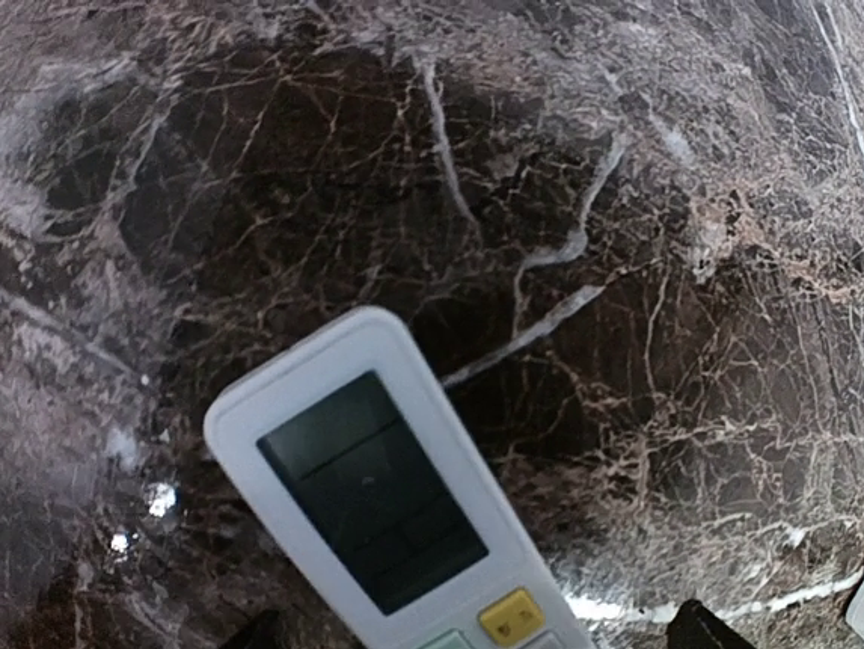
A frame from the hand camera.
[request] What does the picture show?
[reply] It shows a white remote control with a screen, resting on a glossy, dark brown veined surface.
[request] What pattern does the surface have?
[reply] It has a marble-like pattern of pale, branching veins over dark brown.
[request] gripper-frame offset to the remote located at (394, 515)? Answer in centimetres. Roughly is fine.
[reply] left by 1, up by 3 and back by 0
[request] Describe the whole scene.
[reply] A white remote control with a dark, blank screen lies at an angle on a dark brown marble-look surface. A yellow button and parts of other buttons show below its screen. Bright light reflects off the glossy surface, and dark gripper tips poke in at the bottom edge.
